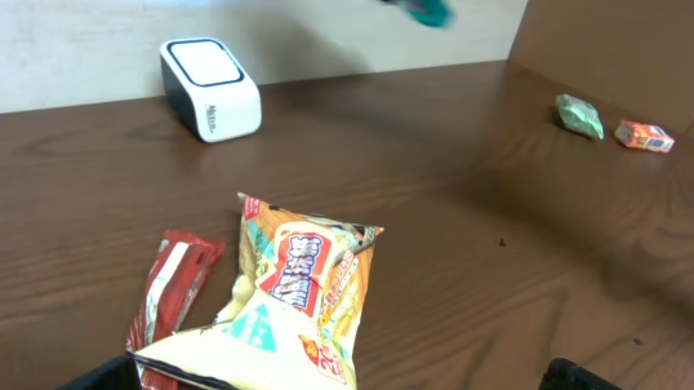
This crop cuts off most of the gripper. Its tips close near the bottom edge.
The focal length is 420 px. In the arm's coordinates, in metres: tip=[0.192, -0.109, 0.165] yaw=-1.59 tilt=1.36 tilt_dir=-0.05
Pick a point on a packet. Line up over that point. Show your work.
Packet: pixel (270, 357)
Spot straight below the gripper: below the image
Error right in the image ~ -0.021 m
Error up in the image ~ 0.085 m
Image right, in the arm's axes = (cos(yaw), sin(yaw)) = (cos(-1.59), sin(-1.59)) = (-0.019, -1.000)
Image up, in the arm's axes = (-sin(yaw), cos(yaw)) = (1.000, -0.019)
Move = error right * image right + error up * image up = -0.021 * (-0.019, -1.000) + 0.085 * (1.000, -0.019) = (0.085, 0.019) m
Target = tip + move = (0.192, -0.109) + (0.085, 0.019) = (0.277, -0.090) m
Distance to move = sqrt(0.085**2 + 0.019**2) = 0.087 m
Lined up before moving (within 0.02 m)? 0.087 >= 0.02, so no
